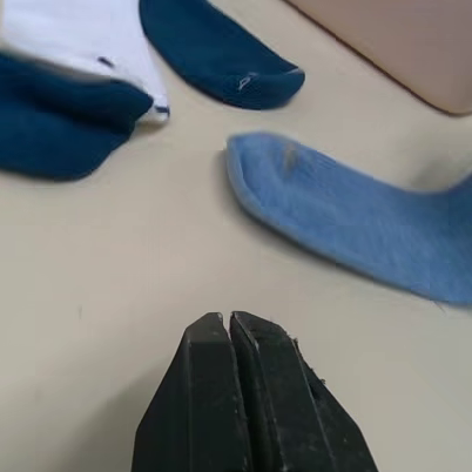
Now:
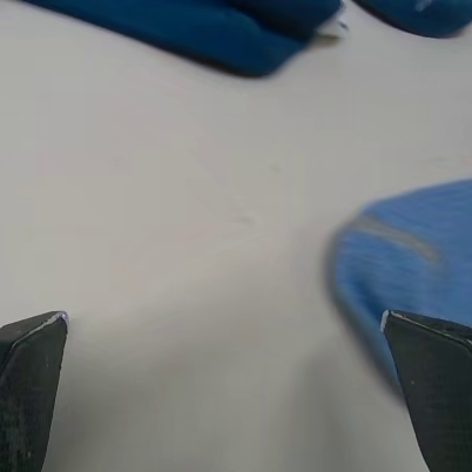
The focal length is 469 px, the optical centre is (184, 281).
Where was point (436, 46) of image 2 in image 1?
[264, 117]
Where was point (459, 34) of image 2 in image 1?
[286, 102]
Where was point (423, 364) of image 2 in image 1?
on the gripper
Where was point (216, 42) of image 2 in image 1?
[20, 151]
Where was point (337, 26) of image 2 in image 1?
[157, 113]
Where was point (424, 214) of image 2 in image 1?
hidden
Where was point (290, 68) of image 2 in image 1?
[111, 165]
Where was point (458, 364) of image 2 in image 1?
on the gripper
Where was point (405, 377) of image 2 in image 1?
on the gripper
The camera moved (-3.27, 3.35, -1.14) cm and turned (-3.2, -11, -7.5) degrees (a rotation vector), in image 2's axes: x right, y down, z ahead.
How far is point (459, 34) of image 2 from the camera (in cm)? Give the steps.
Match in image 1: (286, 102)
Lens distortion: too large to triangulate
Depth ≈ 27.5 cm
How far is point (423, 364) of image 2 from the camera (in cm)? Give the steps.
Match in image 1: it moves with the camera, so can't triangulate
Depth ≈ 8.5 cm
